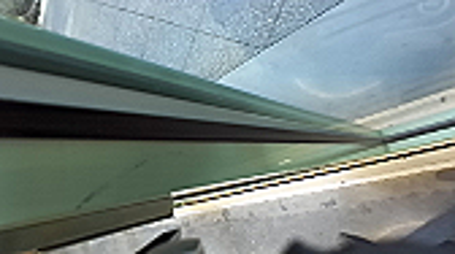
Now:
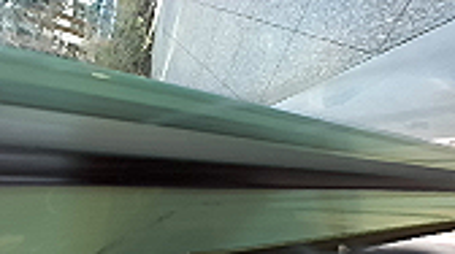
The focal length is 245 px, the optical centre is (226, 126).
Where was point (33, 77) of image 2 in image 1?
out of view
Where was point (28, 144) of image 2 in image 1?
out of view
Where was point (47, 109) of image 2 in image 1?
out of view
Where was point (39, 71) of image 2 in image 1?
out of view
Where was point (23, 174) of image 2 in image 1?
out of view
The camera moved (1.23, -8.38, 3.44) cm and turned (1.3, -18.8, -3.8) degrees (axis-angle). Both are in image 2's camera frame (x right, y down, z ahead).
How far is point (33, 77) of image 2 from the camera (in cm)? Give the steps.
Match in image 1: out of view, so can't triangulate
Estimated depth ≈ 11.8 cm
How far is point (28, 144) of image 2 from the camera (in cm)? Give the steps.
Match in image 1: out of view, so can't triangulate
Estimated depth ≈ 10.5 cm
